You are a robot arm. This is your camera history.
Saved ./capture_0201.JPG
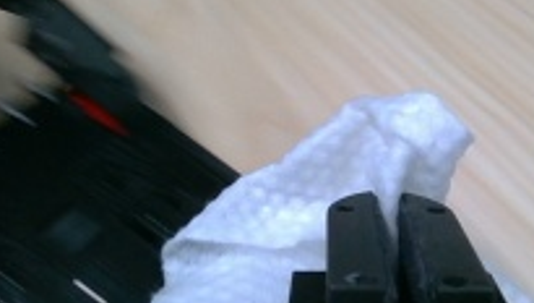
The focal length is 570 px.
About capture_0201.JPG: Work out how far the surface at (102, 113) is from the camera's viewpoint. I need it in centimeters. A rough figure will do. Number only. 15
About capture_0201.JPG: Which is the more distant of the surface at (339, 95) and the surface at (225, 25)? surface at (225, 25)
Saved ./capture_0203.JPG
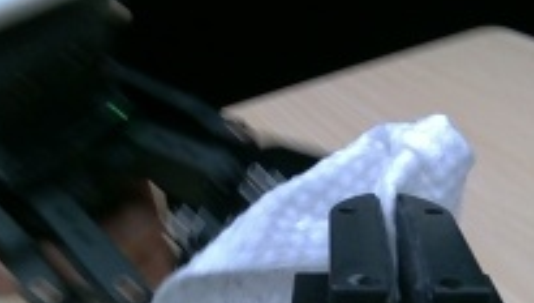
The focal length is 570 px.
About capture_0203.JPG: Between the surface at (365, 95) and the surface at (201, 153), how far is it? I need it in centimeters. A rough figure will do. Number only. 35
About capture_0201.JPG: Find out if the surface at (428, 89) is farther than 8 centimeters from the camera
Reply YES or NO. YES
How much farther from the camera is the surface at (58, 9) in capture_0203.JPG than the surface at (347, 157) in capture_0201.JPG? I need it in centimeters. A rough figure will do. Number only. 7
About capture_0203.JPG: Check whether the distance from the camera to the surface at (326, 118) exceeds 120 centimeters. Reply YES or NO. NO
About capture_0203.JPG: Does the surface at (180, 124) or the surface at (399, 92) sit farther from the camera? surface at (399, 92)
